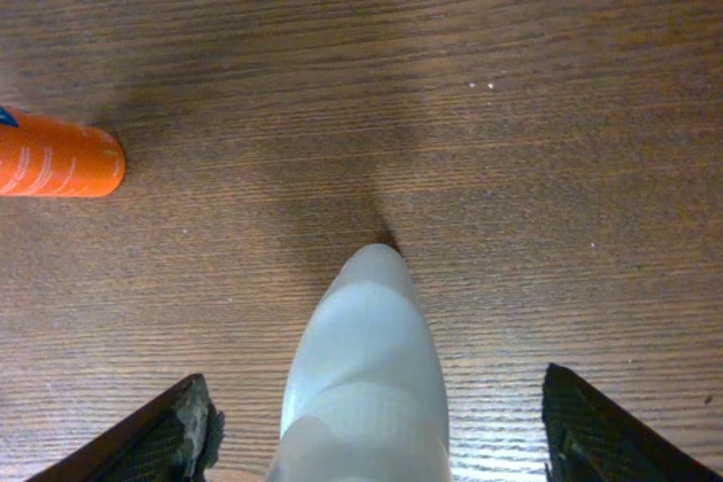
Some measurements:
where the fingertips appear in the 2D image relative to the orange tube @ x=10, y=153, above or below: below
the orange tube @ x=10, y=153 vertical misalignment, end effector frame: 0.043 meters up
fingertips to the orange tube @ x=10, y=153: 0.118 meters
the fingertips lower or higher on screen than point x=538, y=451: higher
